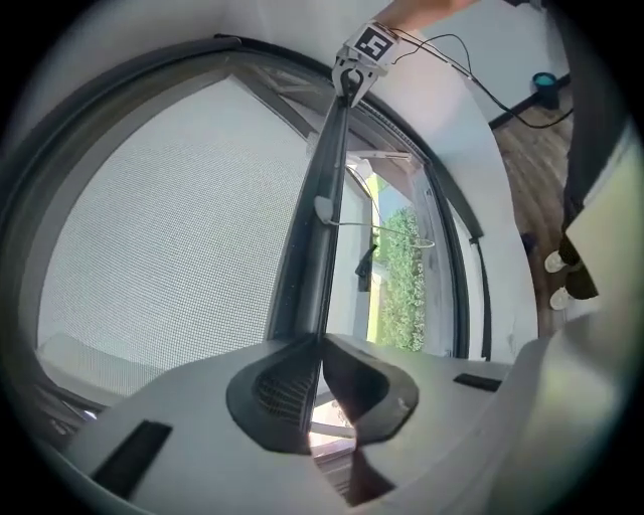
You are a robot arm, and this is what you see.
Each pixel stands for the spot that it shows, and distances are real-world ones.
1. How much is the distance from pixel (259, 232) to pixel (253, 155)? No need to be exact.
roughly 20 centimetres
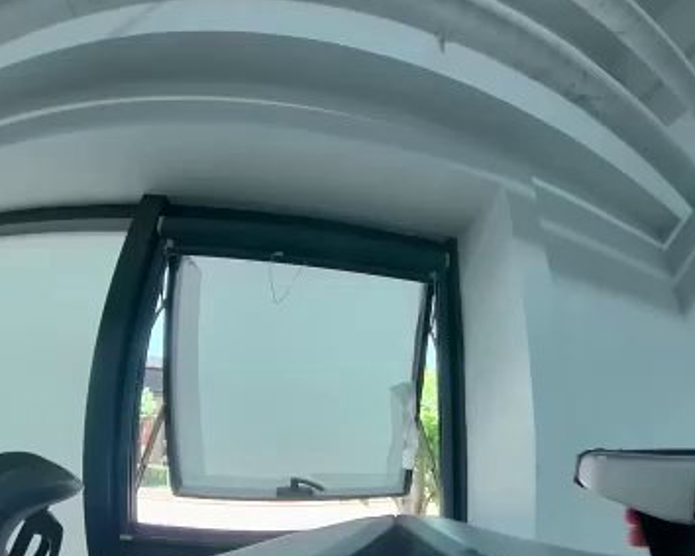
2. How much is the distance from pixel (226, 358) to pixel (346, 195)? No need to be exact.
roughly 58 centimetres
